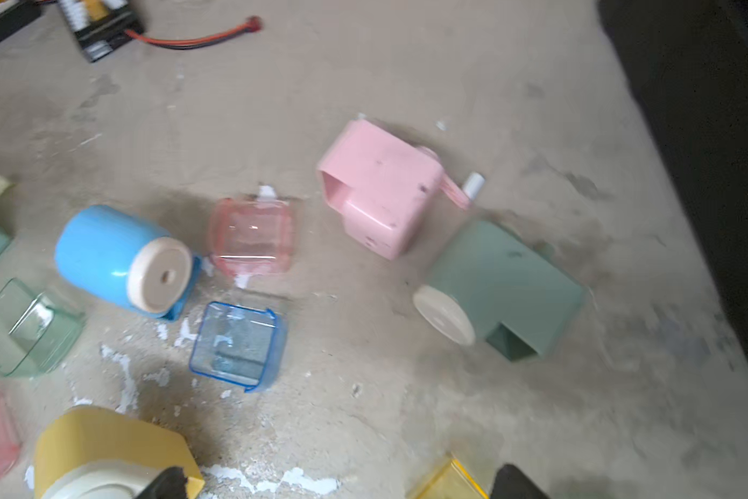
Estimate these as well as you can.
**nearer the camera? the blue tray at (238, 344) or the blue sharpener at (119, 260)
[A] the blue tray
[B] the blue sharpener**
[B] the blue sharpener

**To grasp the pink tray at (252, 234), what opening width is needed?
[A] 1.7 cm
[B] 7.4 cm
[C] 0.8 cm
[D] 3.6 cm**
[B] 7.4 cm

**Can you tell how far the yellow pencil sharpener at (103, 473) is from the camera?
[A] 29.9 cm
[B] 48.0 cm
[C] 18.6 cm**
[C] 18.6 cm

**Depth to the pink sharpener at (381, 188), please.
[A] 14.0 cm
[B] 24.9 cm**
[B] 24.9 cm

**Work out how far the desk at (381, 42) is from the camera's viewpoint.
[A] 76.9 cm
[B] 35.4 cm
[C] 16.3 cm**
[B] 35.4 cm

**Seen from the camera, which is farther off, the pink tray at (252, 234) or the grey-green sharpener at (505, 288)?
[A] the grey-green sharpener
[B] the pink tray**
[B] the pink tray

